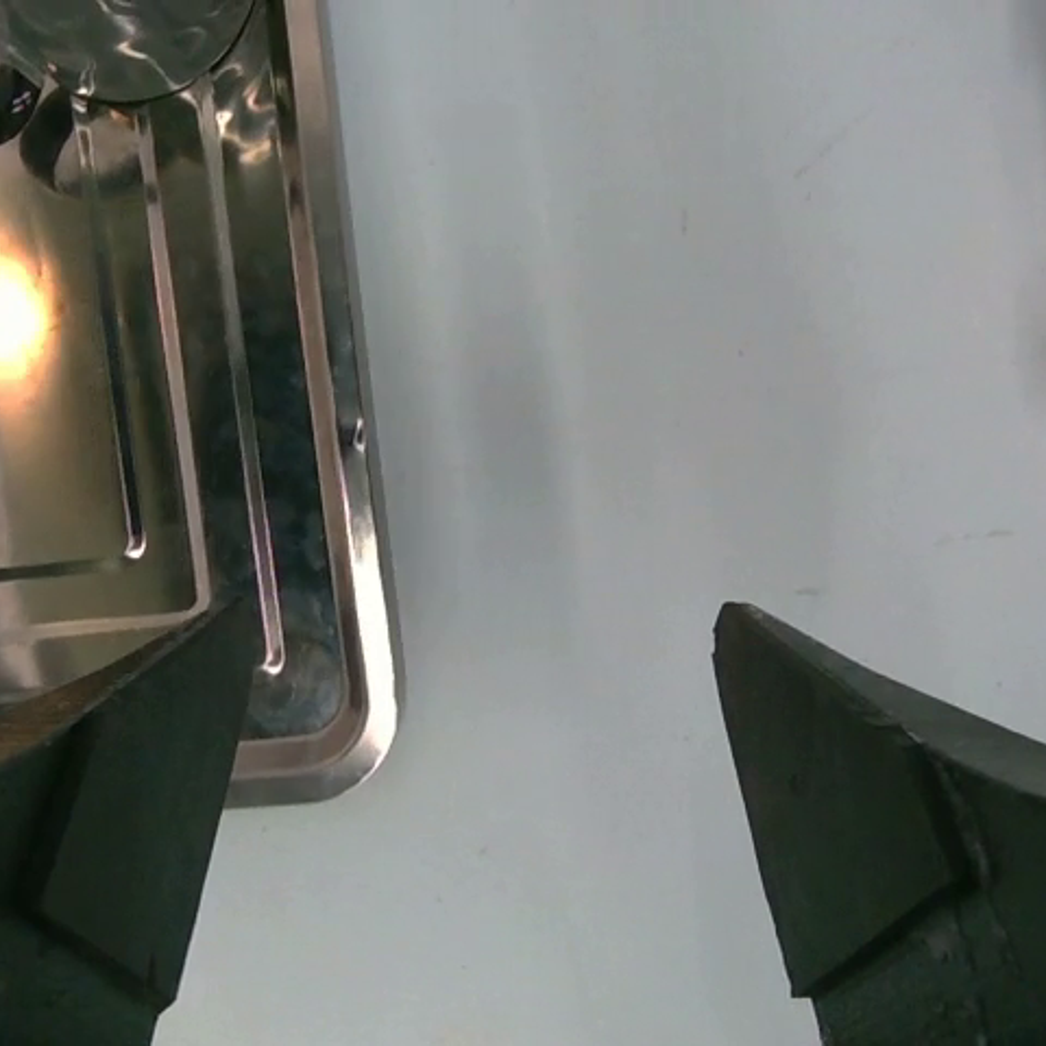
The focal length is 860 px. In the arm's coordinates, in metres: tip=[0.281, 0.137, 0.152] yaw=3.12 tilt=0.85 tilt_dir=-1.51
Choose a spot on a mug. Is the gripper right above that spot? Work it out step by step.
Mug: at (118, 53)
Spot straight below the gripper: (527, 564)
Error right in the image ≈ -0.117 m
Error up in the image ≈ 0.155 m
Image right, in the arm's axes = (cos(yaw), sin(yaw)) = (cos(3.12), sin(3.12)) = (-1.000, 0.022)
Image up, in the arm's axes = (-sin(yaw), cos(yaw)) = (-0.022, -1.000)
Move = error right × image right + error up × image up = -0.117 × (-1.000, 0.022) + 0.155 × (-0.022, -1.000) = (0.114, -0.158) m
Target = tip + move = (0.281, 0.137) + (0.114, -0.158) = (0.395, -0.021) m
Length of the move = √(0.114² + (-0.158)²) = 0.195 m
Lined up (within 0.02 m)? 0.195 ≥ 0.02, so no
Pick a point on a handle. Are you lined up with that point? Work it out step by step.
Handle: at (3, 114)
Spot straight below the gripper: (527, 564)
Error right in the image ≈ -0.164 m
Error up in the image ≈ 0.144 m
Image right, in the arm's axes = (cos(yaw), sin(yaw)) = (cos(3.12), sin(3.12)) = (-1.000, 0.022)
Image up, in the arm's axes = (-sin(yaw), cos(yaw)) = (-0.022, -1.000)
Move = error right × image right + error up × image up = -0.164 × (-1.000, 0.022) + 0.144 × (-0.022, -1.000) = (0.161, -0.148) m
Target = tip + move = (0.281, 0.137) + (0.161, -0.148) = (0.442, -0.011) m
Length of the move = √(0.161² + (-0.148)²) = 0.219 m
Lined up (within 0.02 m)? 0.219 ≥ 0.02, so no
